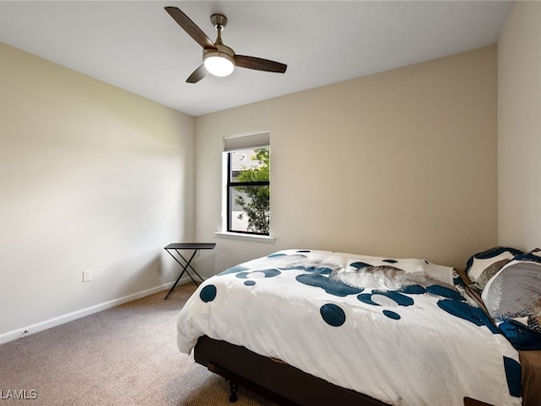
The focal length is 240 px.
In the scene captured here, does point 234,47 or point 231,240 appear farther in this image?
point 231,240

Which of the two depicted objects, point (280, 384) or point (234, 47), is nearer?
point (280, 384)

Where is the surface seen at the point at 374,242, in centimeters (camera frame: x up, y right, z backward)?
(-41, 108, -245)

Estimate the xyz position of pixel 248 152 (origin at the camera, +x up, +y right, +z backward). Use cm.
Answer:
(74, -31, -348)

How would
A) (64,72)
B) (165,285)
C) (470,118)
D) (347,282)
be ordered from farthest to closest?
(165,285) → (64,72) → (470,118) → (347,282)

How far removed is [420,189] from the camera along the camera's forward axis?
223cm

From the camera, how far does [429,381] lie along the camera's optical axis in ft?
3.12

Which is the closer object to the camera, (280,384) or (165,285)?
(280,384)

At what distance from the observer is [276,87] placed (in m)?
2.79

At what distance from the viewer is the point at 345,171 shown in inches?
102

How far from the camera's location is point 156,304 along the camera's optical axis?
2.86 meters

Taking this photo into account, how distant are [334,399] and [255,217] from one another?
8.20ft

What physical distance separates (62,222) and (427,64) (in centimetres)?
385

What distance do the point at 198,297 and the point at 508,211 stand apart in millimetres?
2350

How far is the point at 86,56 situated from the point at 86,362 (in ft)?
8.59

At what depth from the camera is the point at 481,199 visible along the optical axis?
2003 millimetres

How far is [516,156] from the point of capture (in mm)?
1607

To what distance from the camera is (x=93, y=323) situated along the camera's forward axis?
95.2 inches

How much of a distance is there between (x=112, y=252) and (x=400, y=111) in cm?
348

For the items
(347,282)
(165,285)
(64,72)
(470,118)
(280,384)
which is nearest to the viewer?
(280,384)

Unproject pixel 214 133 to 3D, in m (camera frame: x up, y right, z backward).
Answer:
(1.04, -0.83, -3.60)

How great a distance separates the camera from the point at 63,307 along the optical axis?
243 centimetres

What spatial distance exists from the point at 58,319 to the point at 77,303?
7.4 inches
